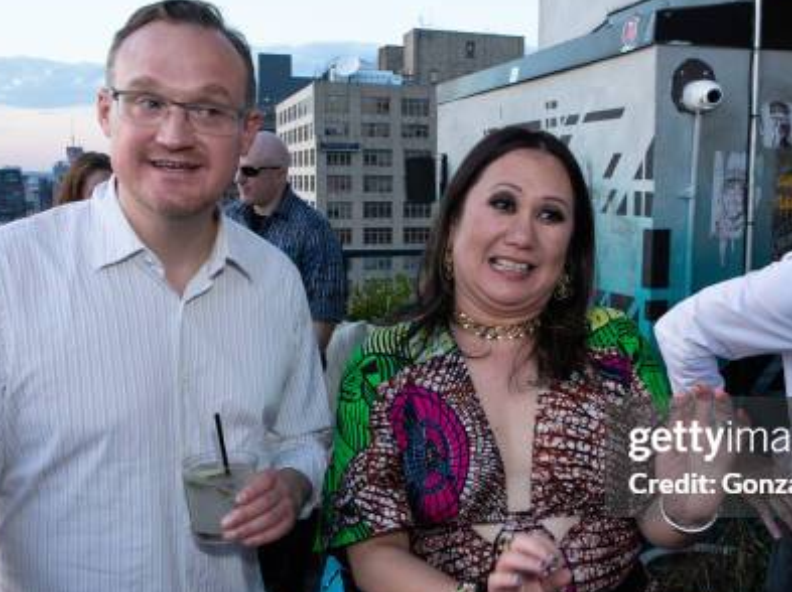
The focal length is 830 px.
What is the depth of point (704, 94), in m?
4.594
